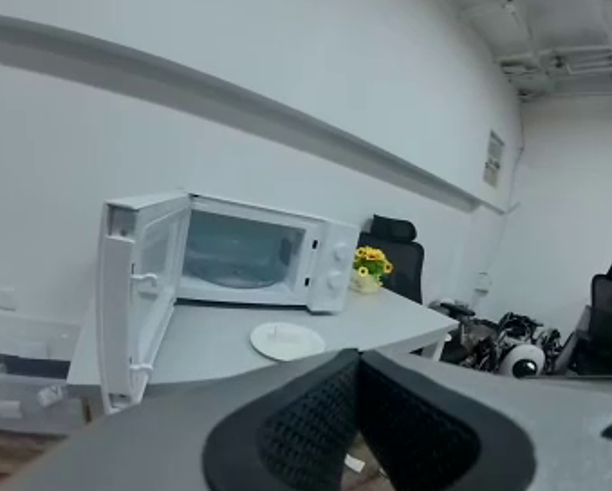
> Quick one: depth of pixel <517, 185>? Round it.
268 centimeters.
> Quick one: depth of pixel <582, 111>? Round it.
197 centimeters.
> Quick one: depth of pixel <477, 365>? Round it.
153 centimeters.
> Quick one: depth of pixel <519, 73>? Round it.
207 centimeters.
> Quick one: depth of pixel <410, 69>? Round it.
154 centimeters.
> Quick one: depth of pixel <504, 38>? Round it.
178 centimeters.
> Less than 240 centimeters between the lens and pixel <378, 239>? Reply YES or NO.
YES.
